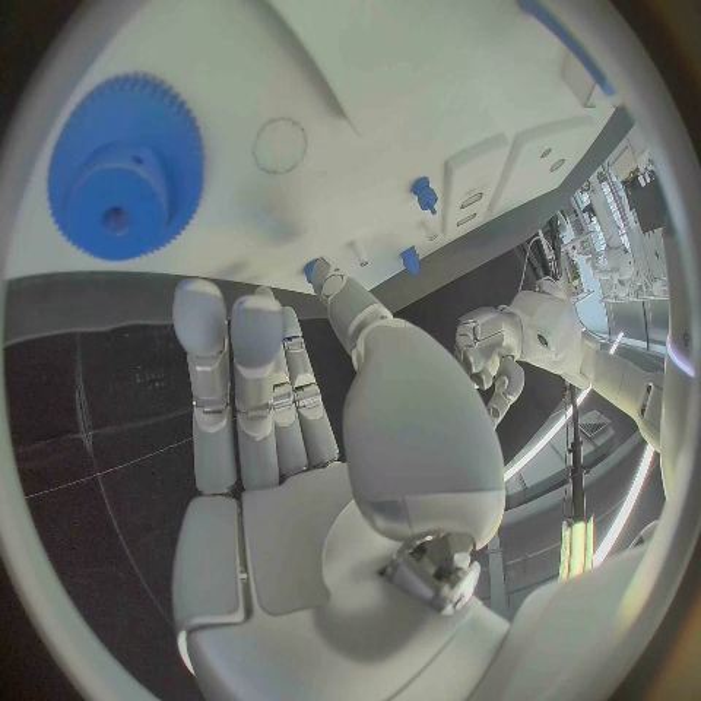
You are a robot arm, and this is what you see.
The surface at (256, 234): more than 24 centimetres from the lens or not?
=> no
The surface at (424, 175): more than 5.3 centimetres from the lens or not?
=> yes
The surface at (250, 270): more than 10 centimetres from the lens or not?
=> yes
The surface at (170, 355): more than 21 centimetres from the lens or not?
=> yes
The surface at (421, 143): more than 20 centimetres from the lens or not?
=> no
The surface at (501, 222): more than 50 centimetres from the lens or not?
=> no
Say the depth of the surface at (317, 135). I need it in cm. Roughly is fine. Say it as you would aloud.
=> seven centimetres
